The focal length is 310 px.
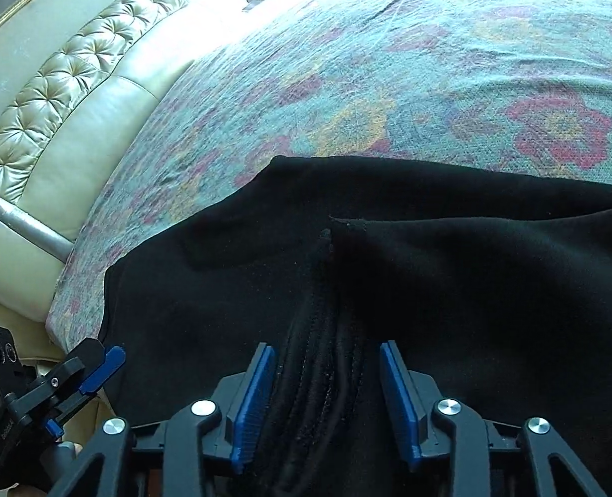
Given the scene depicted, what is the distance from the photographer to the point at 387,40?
30.4cm

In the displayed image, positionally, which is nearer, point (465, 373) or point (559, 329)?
point (559, 329)

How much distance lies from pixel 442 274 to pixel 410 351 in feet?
0.115

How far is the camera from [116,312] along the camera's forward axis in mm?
299

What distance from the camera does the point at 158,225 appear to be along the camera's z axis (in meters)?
0.413

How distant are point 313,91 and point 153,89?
988 mm

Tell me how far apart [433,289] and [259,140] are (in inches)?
11.14

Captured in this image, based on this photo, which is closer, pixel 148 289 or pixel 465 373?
pixel 465 373

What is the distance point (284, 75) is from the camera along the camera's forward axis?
0.411m

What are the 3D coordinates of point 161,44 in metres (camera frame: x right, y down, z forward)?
(-0.631, -0.876, 1.005)

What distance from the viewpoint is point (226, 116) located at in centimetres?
45.9

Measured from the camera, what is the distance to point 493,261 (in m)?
0.103

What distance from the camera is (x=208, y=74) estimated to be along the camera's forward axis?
757 mm

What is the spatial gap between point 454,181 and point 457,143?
0.180ft

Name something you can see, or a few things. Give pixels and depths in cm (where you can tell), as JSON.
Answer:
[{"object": "pants", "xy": [501, 298], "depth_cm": 9.9}, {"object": "padded cream headboard", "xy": [40, 112]}]

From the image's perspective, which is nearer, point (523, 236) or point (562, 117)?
point (523, 236)

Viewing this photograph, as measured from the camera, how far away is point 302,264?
186 millimetres

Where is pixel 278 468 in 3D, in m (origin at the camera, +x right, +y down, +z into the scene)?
(-0.015, 0.101, 0.117)
